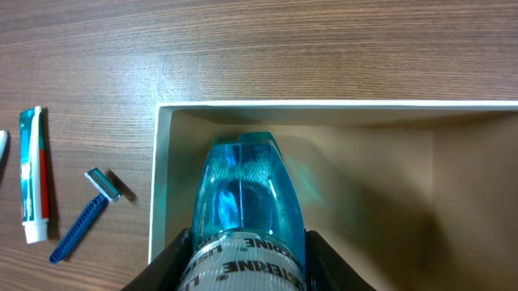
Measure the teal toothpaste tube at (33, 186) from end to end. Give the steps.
Physical size ≈ 14.1 cm
Endpoints: (30, 109), (36, 241)
Apparent size = √((36 − 30)² + (241 − 109)²) = 132 px
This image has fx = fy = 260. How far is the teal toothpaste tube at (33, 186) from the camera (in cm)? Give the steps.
Depth = focal length × physical size / apparent size = 260 × 14.1 / 132 = 27.8 cm
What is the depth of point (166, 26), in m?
0.262
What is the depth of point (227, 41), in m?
0.248
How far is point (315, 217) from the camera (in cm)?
22.6
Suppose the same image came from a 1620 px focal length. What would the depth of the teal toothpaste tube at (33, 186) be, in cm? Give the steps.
Depth = focal length × physical size / apparent size = 1620 × 14.1 / 132 = 173.0 cm
